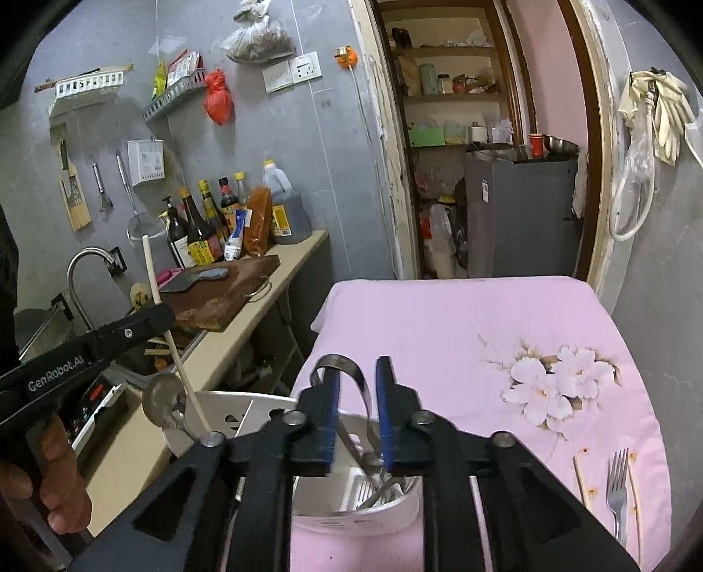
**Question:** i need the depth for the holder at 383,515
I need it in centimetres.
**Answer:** approximately 10.6 cm

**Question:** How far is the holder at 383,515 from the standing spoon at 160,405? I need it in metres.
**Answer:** approximately 0.167 m

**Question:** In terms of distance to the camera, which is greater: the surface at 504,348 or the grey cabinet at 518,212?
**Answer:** the grey cabinet at 518,212

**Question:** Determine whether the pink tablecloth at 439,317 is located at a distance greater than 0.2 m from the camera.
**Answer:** yes

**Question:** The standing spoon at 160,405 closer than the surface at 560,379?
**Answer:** yes

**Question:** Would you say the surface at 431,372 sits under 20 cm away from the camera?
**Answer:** no

